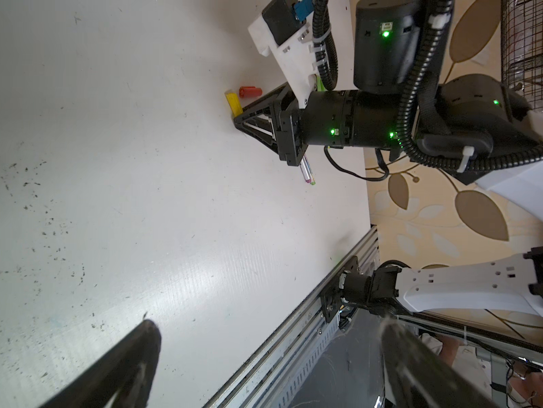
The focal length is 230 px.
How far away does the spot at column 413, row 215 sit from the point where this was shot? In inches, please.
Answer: 28.0 inches
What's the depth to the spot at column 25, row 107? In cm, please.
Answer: 16.8 centimetres
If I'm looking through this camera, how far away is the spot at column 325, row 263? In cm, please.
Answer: 50.7 centimetres
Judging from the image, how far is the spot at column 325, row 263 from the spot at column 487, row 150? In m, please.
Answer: 0.367 metres
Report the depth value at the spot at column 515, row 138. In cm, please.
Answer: 18.2 centimetres
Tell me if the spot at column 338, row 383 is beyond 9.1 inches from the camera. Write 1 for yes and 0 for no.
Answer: 1
